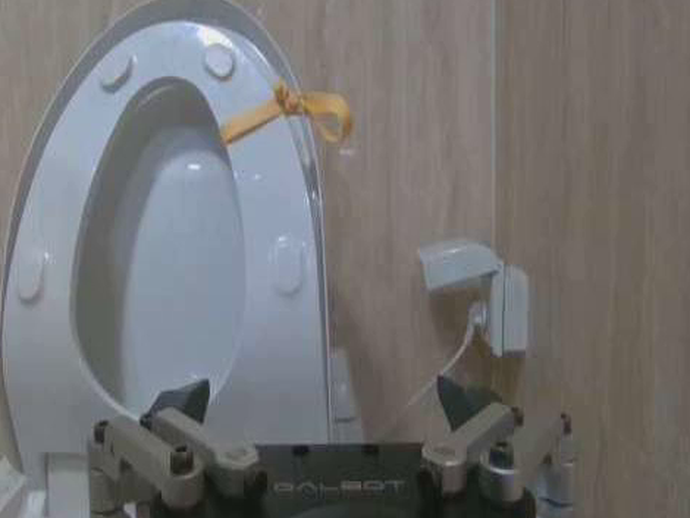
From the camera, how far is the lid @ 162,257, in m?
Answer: Roughly 0.549 m.
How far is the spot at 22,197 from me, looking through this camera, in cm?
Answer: About 49.1 cm.
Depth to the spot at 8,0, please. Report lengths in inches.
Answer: Maybe 32.3 in.
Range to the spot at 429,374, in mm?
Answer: It's about 827 mm away.
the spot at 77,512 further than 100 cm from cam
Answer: no
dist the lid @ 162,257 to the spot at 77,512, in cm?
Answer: Close to 23.0 cm.
